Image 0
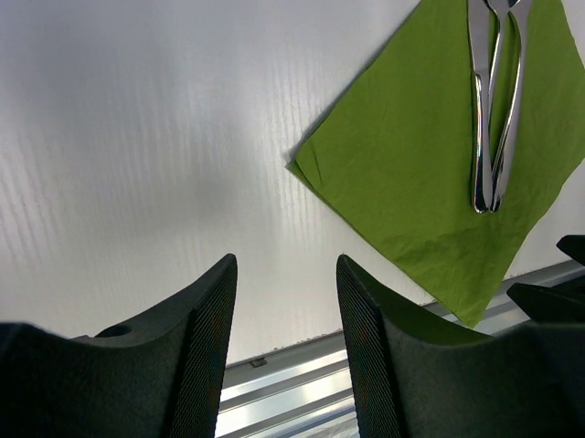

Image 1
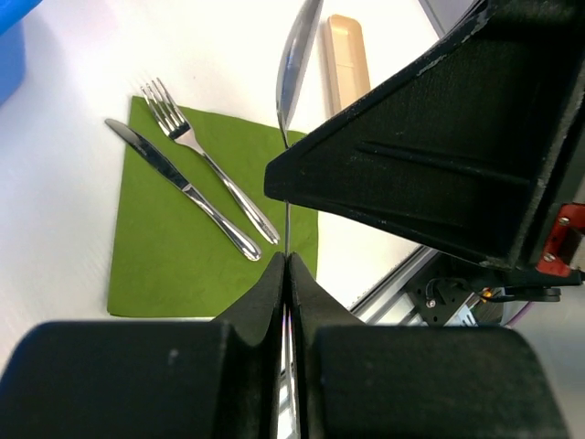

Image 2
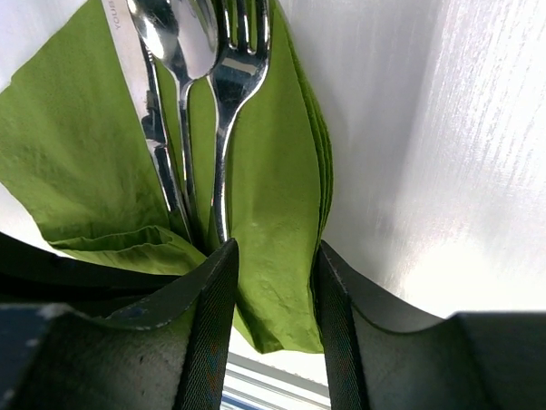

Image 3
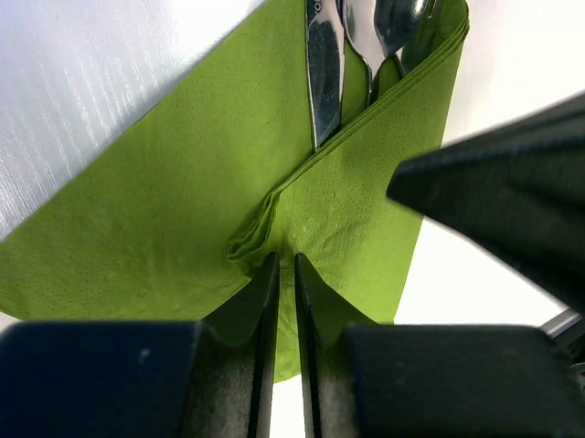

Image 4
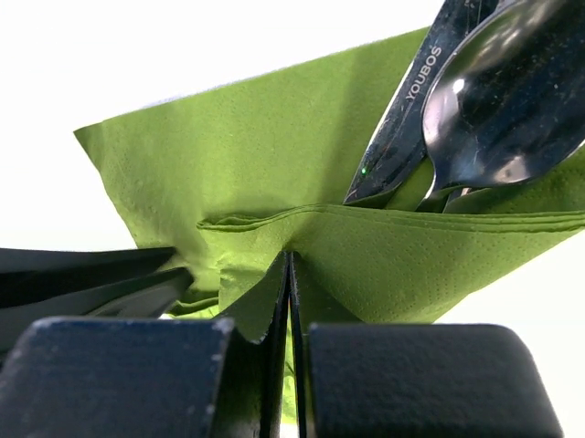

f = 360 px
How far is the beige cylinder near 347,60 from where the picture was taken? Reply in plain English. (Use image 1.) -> It's about 447 mm away.
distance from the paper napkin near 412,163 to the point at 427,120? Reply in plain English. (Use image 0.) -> It comes to 28 mm.
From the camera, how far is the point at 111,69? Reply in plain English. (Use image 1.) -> I'd estimate 330 mm.
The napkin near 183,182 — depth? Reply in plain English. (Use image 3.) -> It's about 123 mm away.
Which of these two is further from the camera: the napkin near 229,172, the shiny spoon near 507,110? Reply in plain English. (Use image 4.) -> It's the napkin.
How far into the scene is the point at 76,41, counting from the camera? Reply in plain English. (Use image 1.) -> Maybe 322 mm.
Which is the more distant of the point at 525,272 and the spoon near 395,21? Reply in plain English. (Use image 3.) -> My answer is the spoon near 395,21.
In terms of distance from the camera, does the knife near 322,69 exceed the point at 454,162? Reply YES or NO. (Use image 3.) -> YES.
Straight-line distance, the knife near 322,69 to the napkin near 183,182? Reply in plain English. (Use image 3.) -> About 65 mm.
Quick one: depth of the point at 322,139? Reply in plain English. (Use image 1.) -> The camera is 116 mm from the point at 322,139.
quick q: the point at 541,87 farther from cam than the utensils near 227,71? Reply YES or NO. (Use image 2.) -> NO.
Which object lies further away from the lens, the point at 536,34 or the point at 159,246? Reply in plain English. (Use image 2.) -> It would be the point at 159,246.
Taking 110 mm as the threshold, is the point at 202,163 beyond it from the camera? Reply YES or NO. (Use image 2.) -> YES.
